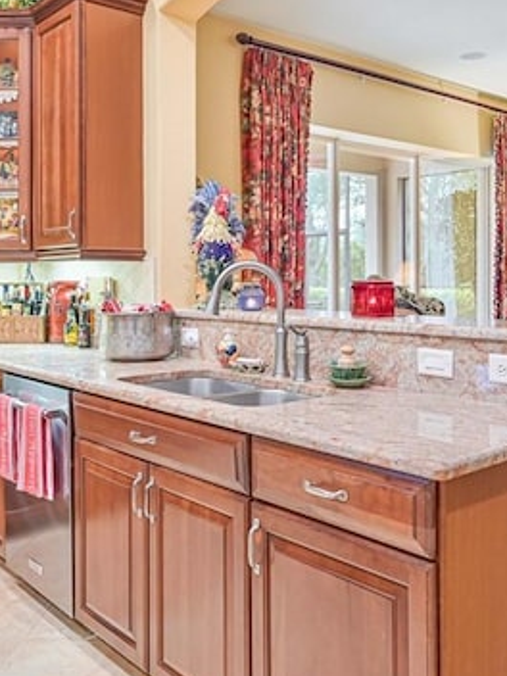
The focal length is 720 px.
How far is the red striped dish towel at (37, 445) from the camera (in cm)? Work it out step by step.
Endpoints: (36, 404), (34, 496)
True size ≈ 35.5 cm
Size in the image = sqrt((36 - 34)^2 + (496 - 404)^2) = 92 px
Depth = focal length * true size / size in the image = 720 * 35.5 / 92 = 277.8 cm
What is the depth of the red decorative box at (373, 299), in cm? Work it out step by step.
Endpoints: (351, 299), (395, 299)
True size ≈ 16.0 cm
Size in the image = 395 - 351 = 44 px
Depth = focal length * true size / size in the image = 720 * 16.0 / 44 = 261.8 cm
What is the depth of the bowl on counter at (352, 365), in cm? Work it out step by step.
Endpoints: (349, 345), (349, 388)
True size ≈ 14.2 cm
Size in the image = 388 - 345 = 43 px
Depth = focal length * true size / size in the image = 720 * 14.2 / 43 = 237.8 cm
